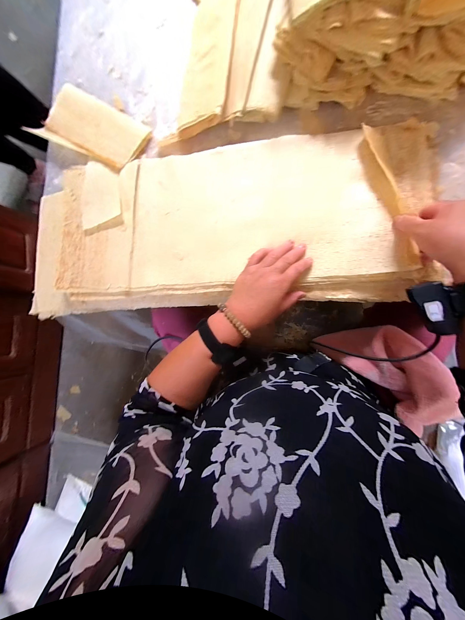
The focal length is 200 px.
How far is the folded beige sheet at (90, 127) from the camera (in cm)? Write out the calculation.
Edge pixels: (50, 108), (139, 155)
Physical size ≈ 21.9 cm
Apparent size = √((139 - 50)² + (155 - 108)²) = 101 px
Distance from the camera = focal length × physical size / apparent size = 200 × 21.9 / 101 = 43.4 cm
